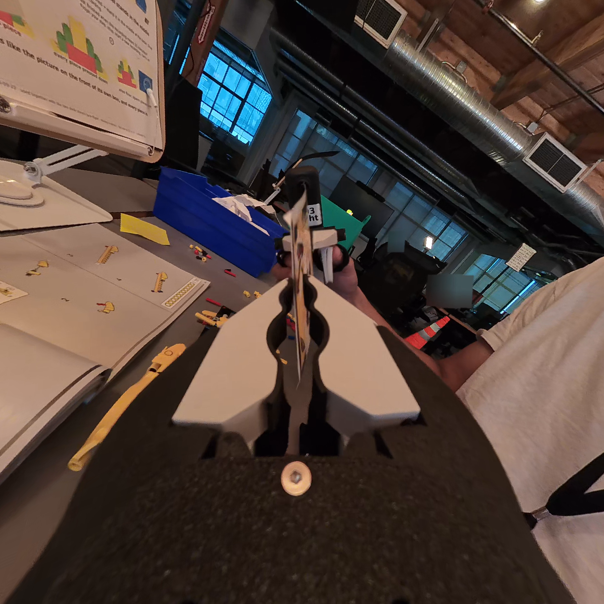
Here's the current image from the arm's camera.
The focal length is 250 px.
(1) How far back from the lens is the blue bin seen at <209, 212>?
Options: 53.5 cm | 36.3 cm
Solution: 53.5 cm
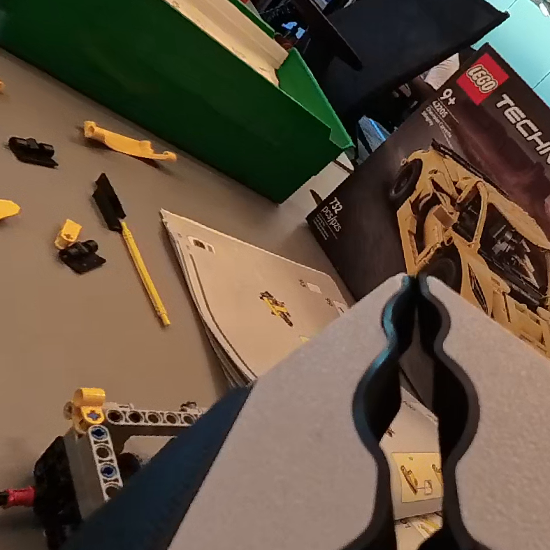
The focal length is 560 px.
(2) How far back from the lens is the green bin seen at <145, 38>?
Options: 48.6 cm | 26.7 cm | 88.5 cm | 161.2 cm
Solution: 48.6 cm
